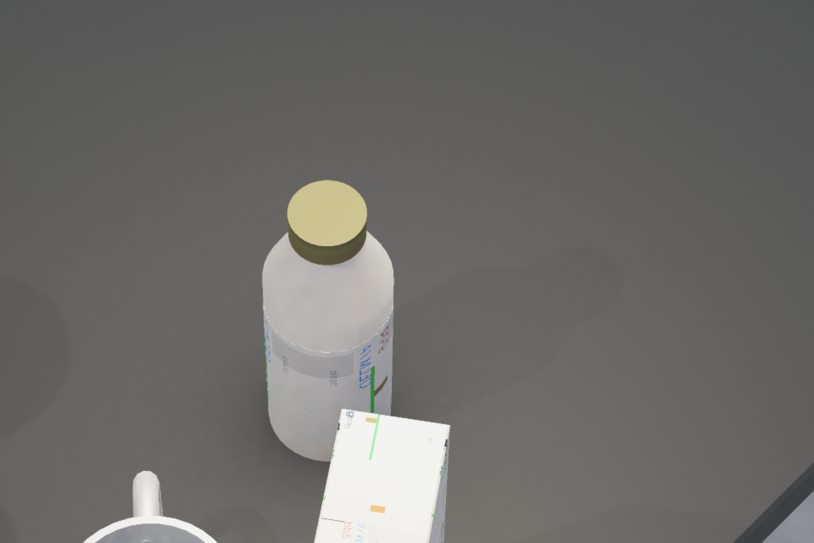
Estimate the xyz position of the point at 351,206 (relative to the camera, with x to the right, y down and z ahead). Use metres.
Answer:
(-0.021, -0.024, 1.111)

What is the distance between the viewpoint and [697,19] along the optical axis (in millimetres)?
1346

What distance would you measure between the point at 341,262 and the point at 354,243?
1.0 cm

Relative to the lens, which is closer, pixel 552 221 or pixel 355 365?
pixel 355 365

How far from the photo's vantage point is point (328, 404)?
3.863ft

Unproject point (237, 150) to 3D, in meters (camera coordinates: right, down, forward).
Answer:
(-0.075, -0.053, 1.302)

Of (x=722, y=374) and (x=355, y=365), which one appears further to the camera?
(x=722, y=374)

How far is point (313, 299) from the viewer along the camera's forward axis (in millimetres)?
1125

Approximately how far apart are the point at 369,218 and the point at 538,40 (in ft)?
0.41

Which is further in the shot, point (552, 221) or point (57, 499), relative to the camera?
point (552, 221)

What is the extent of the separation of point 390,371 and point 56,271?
16.6 centimetres

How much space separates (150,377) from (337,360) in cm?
11.9

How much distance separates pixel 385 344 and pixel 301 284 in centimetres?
5.8

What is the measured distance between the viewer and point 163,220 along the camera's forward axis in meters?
1.28

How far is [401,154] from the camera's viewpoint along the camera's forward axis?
1.30 meters

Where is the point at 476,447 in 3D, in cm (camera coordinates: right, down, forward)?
(2.9, 7.3, 122.1)

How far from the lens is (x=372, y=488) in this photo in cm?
103.5

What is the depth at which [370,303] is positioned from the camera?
1133mm

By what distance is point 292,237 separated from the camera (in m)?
1.11

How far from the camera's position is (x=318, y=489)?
3.967ft

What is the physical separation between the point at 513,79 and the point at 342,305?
9.21 inches
